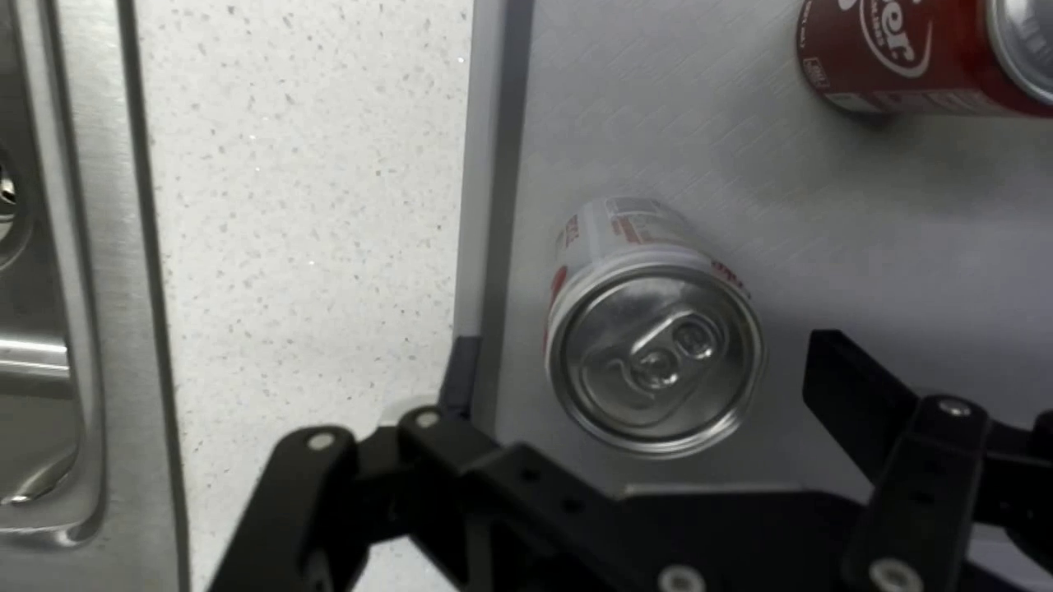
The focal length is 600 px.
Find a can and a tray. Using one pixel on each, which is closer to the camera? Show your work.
Can: pixel (652, 330), depth: about 14.6 cm
Tray: pixel (875, 219), depth: about 24.2 cm
Comparison: 14.6 < 24.2
Closer: can
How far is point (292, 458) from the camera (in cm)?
10.4
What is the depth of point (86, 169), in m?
0.243
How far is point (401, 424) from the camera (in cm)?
11.5
